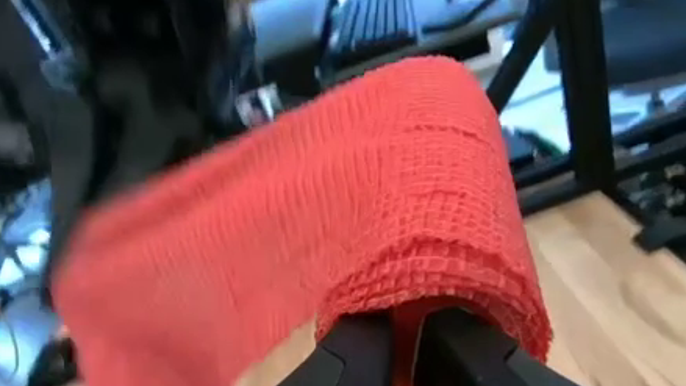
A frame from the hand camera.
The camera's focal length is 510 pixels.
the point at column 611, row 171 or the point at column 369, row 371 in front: the point at column 369, row 371
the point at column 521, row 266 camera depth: 9.5 centimeters
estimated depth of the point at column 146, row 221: 16.7 centimeters
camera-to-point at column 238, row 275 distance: 15.1 centimeters
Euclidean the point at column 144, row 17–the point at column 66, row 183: 7.1 centimeters
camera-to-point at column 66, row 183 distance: 19.2 centimeters
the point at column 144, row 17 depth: 20.2 centimeters
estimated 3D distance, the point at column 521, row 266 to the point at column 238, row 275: 8.6 centimeters
